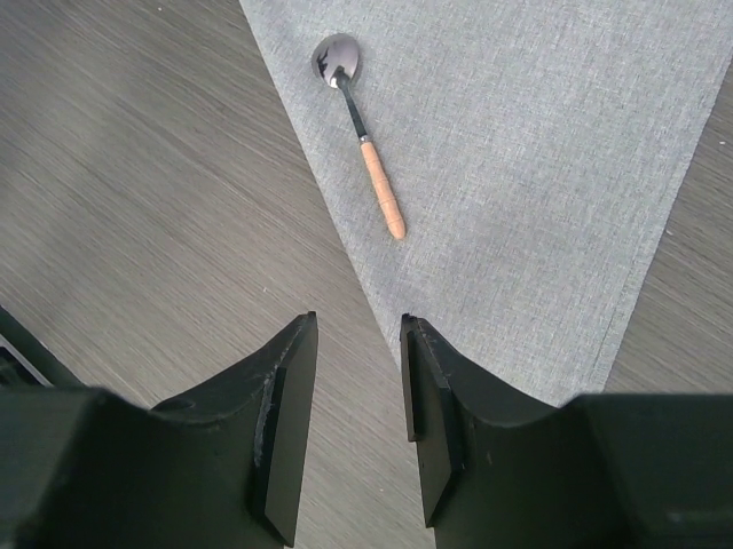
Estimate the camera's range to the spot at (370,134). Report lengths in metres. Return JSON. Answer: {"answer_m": 0.334}
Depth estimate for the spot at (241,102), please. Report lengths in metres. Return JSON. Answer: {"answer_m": 0.366}
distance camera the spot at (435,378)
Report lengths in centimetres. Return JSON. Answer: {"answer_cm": 9.2}
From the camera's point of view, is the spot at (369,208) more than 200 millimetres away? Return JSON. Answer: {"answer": true}
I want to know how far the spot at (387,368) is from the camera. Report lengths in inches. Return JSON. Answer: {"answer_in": 13.1}
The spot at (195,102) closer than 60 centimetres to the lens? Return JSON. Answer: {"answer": true}
